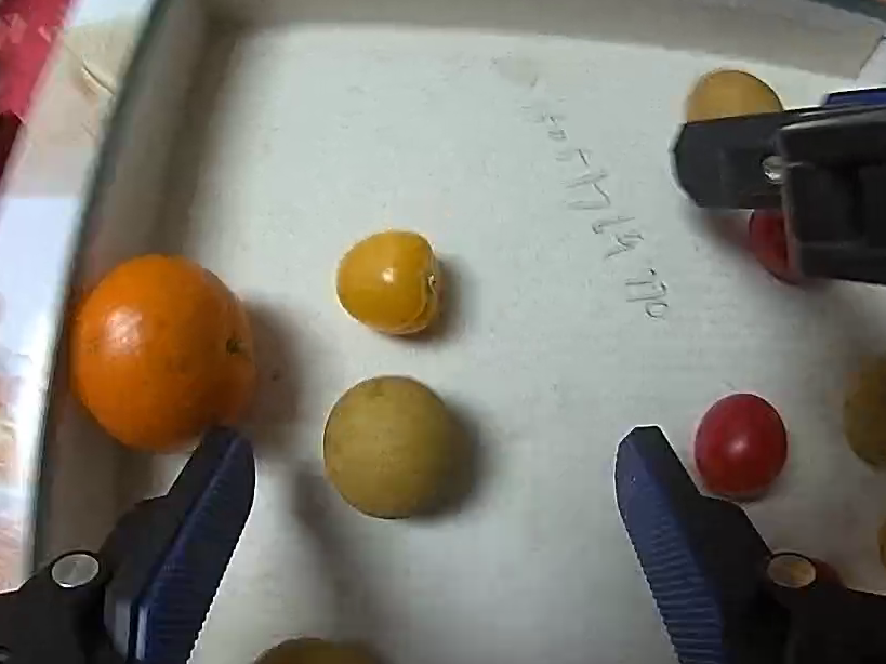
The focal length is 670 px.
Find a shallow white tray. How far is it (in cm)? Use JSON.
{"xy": [316, 92], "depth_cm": 17.1}
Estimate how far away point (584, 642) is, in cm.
12.2
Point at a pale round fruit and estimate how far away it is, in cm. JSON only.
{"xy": [394, 443], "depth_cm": 11.6}
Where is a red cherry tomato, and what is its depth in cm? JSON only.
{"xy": [742, 439], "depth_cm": 12.1}
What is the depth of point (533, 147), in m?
0.165
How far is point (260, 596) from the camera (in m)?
0.126
